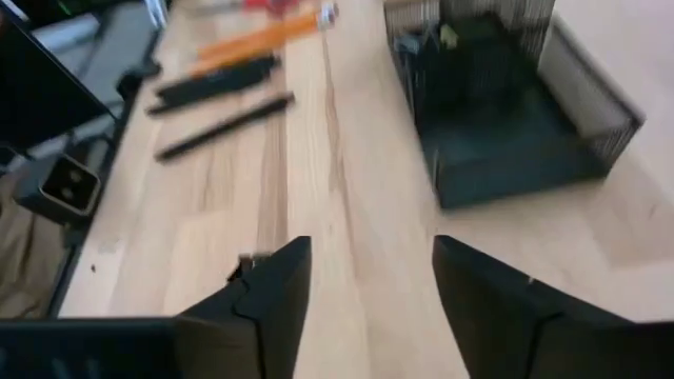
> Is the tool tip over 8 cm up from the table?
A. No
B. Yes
B
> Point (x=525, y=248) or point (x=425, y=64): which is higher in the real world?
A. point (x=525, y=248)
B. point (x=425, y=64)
B
